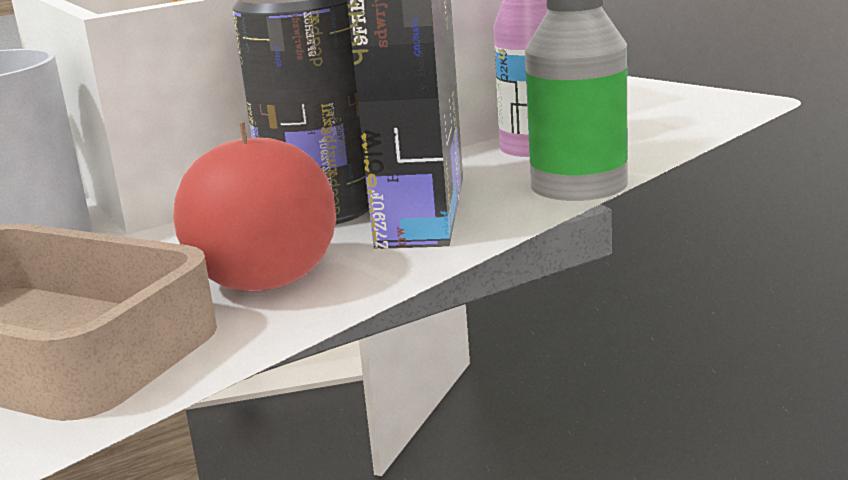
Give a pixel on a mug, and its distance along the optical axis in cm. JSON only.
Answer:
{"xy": [37, 146], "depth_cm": 53.9}

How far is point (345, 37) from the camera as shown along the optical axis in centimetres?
53.7

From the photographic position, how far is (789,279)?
91.44 inches

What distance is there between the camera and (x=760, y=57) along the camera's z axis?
167.29 inches

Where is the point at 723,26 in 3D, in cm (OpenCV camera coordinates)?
(140.4, -100.1, 486.3)

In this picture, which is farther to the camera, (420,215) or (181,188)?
(420,215)

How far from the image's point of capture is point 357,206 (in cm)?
56.9

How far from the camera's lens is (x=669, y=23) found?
502.6 cm

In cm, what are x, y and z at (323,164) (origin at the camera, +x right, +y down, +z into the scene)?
(-5.3, -4.0, 55.1)

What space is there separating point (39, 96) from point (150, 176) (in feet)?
0.241

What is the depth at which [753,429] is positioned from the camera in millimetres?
1791

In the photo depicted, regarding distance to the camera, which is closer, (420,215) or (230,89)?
(420,215)

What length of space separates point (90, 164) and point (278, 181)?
20.7 cm

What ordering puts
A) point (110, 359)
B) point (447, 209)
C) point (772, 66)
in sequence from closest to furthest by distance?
point (110, 359), point (447, 209), point (772, 66)

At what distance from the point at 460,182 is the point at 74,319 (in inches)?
9.15

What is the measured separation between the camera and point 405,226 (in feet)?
1.723

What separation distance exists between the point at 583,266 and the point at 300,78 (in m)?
1.999

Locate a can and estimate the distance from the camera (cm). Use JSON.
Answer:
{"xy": [306, 88], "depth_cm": 53.4}

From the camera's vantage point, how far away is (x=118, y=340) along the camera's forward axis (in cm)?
40.1
